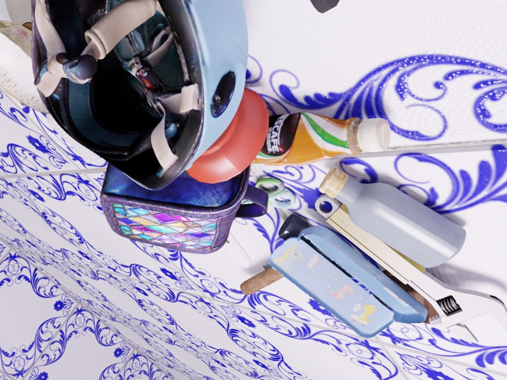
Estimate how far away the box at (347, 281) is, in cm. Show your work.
Edge pixels: (303, 229), (422, 323)
Real span ~ 21.8 cm
Span in pixels = sqrt((422 - 303)**2 + (323 - 229)**2) = 152 px
Focal length ~ 480 px
Depth = focal length * real span / span in pixels = 480 * 21.8 / 152 = 68.8 cm
